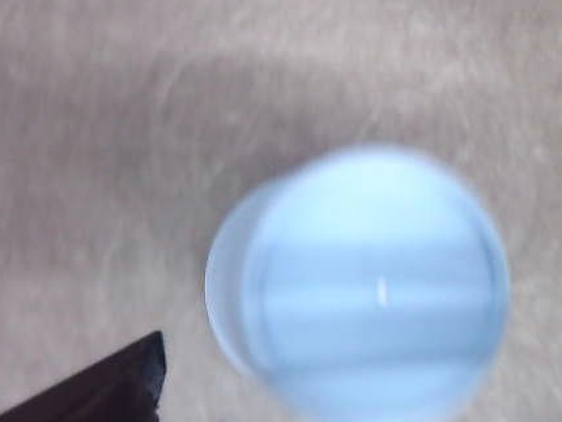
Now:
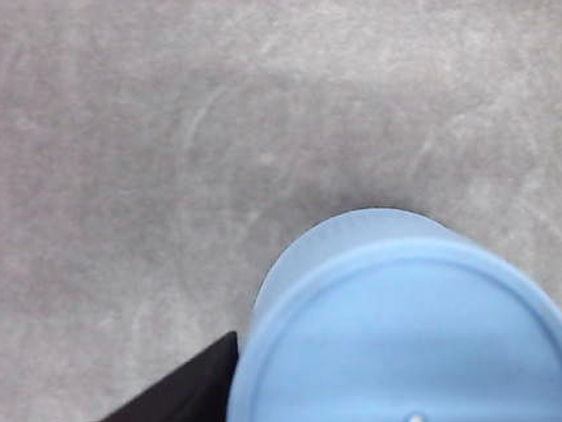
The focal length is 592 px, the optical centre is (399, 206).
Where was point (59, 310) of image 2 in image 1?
[36, 241]
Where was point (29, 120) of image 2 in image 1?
[18, 71]
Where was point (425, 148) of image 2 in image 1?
[372, 118]
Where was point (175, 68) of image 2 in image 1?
[154, 34]
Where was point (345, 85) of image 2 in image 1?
[305, 60]
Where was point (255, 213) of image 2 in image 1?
[219, 165]
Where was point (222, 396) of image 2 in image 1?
on the gripper
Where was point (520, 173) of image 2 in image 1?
[454, 145]
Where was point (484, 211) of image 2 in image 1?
hidden
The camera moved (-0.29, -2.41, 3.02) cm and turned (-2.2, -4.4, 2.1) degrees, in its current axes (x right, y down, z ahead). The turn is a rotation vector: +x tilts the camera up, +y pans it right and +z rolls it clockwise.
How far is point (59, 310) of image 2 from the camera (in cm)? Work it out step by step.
Match in image 1: (36, 241)
Lens distortion: small
Without the rotation = (36, 241) rotated by (2.2, 4.4, -2.1) degrees = (97, 229)
Disparity in y = 229 - 310 = -81 px
Pixels from centre = 229 - 206 = 23 px
Depth = (focal length * move down - pixels from centre * move ahead) / disparity = (592 * (-2.41) - 23 * 3.02) / (-81) = (-1426.72 - 69.46) / (-81) = -1496.18 / (-81) = 18.5 cm
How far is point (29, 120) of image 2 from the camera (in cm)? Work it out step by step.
Match in image 1: (18, 71)
Lens distortion: small
Without the rotation = (18, 71) rotated by (2.2, 4.4, -2.1) degrees = (72, 66)
Disparity in y = 66 - 120 = -54 px
Pixels from centre = 66 - 206 = -140 px
Depth = (focal length * move down - pixels from centre * move ahead) / disparity = (592 * (-2.41) - (-140) * 3.02) / (-54) = (-1426.72 - (-422.8)) / (-54) = -1003.92 / (-54) = 18.6 cm
